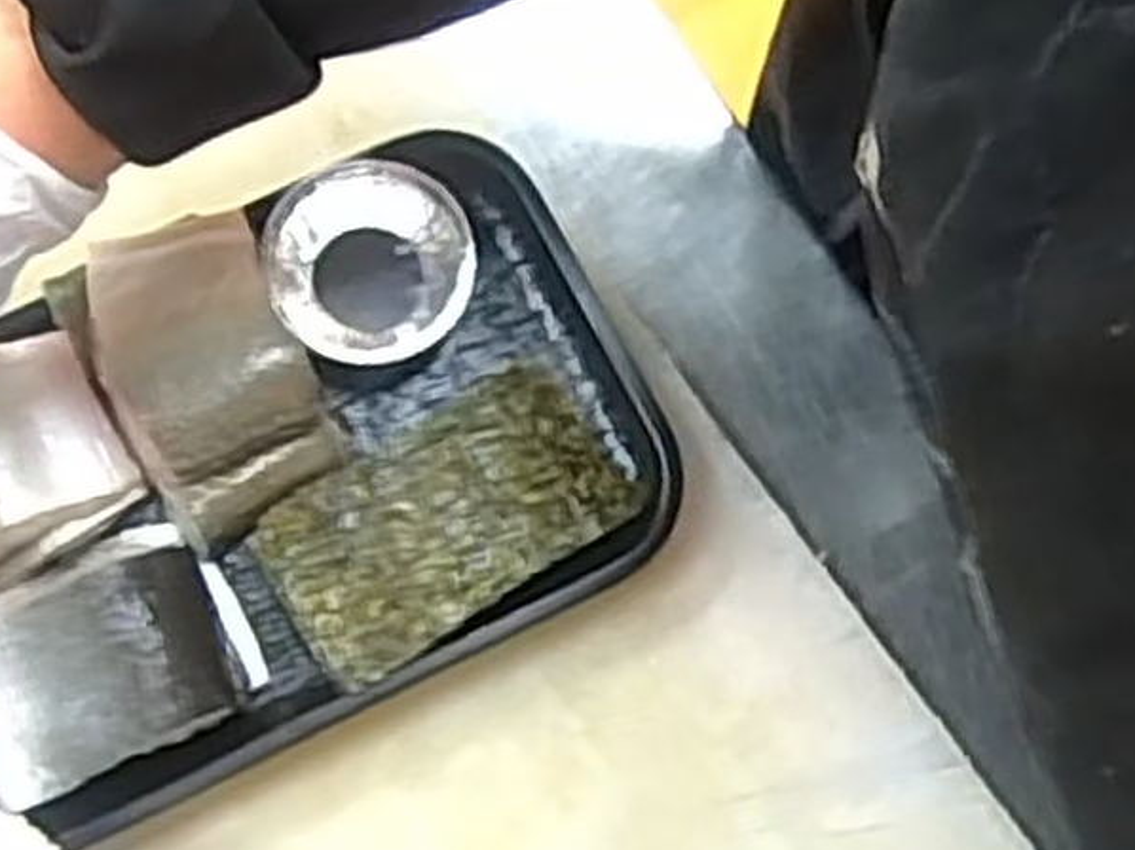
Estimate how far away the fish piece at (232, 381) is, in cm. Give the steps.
Edges: (109, 240), (241, 535)
Physical size: about 8.2 cm
Apparent size = sqrt((241 - 109)^2 + (535 - 240)^2) = 323 px
Focal length: about 1520 px
Depth = focal length * physical size / apparent size = 1520 * 8.2 / 323 = 38.6 cm
